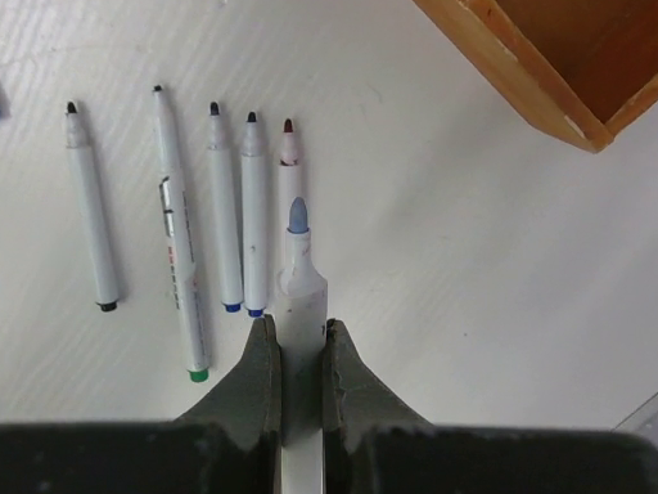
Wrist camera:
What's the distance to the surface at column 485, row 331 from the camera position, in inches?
It's 9.3 inches away.
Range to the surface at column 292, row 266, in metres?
Maybe 0.106 metres.
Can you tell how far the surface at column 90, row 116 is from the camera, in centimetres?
I'd say 18.7 centimetres.
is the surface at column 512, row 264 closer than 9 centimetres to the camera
No
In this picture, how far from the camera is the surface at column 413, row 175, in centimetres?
Somewhere near 20.5 centimetres.
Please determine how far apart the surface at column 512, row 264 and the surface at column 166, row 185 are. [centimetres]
About 15.0 centimetres apart.
